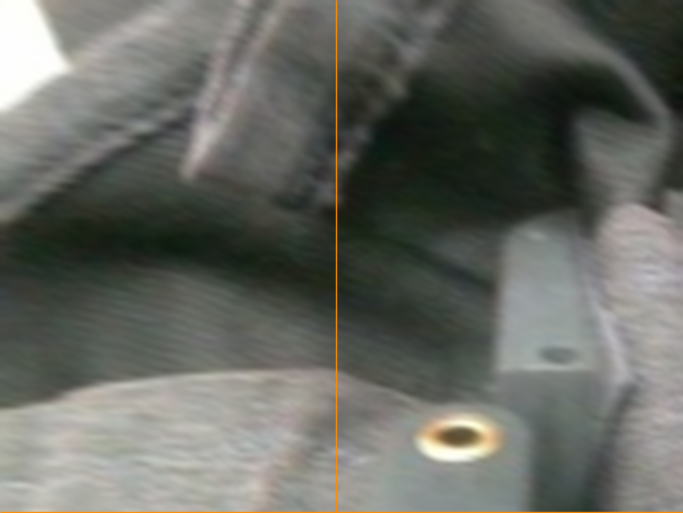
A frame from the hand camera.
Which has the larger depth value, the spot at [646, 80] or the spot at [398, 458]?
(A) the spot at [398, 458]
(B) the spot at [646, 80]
(B)
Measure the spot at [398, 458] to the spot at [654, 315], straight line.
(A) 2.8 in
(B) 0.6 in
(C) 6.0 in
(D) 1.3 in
(D)
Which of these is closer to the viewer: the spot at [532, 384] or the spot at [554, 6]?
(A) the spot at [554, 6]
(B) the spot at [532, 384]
(B)
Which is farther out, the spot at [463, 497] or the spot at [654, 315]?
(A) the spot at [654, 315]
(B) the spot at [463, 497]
(A)
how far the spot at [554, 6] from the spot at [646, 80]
0.7 in
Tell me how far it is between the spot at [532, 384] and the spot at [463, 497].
0.6 in
